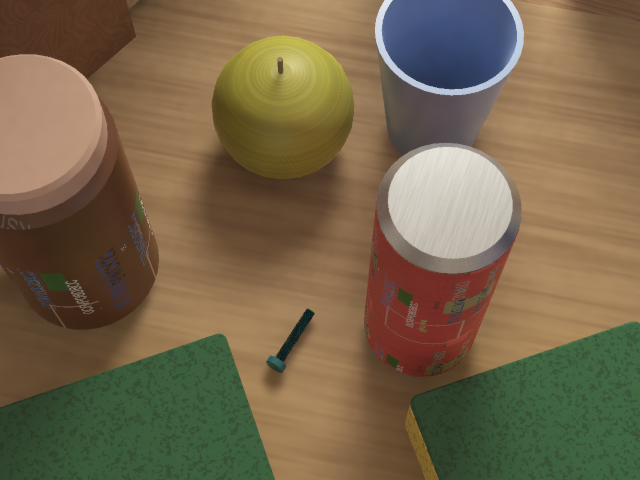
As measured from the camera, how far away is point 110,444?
0.445m

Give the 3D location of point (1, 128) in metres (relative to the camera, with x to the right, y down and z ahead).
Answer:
(-0.117, -0.041, 0.390)

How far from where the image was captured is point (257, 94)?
48.6 cm

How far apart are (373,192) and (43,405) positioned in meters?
0.192

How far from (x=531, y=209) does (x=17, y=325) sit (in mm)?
257

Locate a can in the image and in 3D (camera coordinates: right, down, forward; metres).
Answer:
(437, 255), at (0.041, 0.005, 0.374)

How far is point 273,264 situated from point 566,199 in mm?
151

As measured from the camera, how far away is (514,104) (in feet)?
1.820

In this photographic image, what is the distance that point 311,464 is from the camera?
0.478 meters

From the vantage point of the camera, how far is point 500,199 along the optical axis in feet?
1.256

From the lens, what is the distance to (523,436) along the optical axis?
0.442 metres

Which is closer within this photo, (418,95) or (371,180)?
(418,95)

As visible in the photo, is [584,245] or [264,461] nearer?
[264,461]

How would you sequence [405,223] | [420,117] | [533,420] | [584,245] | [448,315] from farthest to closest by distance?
[584,245]
[420,117]
[533,420]
[448,315]
[405,223]

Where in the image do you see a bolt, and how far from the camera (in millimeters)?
(289, 343), 494 millimeters

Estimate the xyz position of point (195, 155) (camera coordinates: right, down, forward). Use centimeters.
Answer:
(-6.4, -4.3, 54.3)

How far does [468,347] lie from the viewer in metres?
0.479

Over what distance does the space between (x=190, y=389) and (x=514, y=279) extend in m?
0.168

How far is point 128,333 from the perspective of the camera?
0.504 meters
